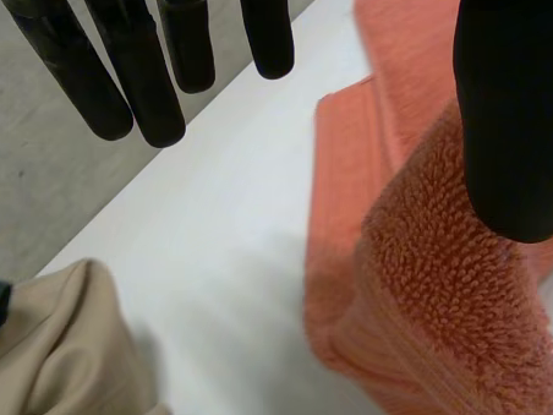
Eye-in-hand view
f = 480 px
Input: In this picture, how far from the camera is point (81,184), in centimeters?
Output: around 61.5 centimeters
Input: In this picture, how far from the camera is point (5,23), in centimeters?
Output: around 53.4 centimeters
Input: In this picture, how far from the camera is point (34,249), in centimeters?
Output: around 60.2 centimeters
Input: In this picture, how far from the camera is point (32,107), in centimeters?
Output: around 56.8 centimeters
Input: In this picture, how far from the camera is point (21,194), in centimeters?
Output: around 58.1 centimeters
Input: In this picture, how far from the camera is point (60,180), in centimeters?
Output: around 60.1 centimeters
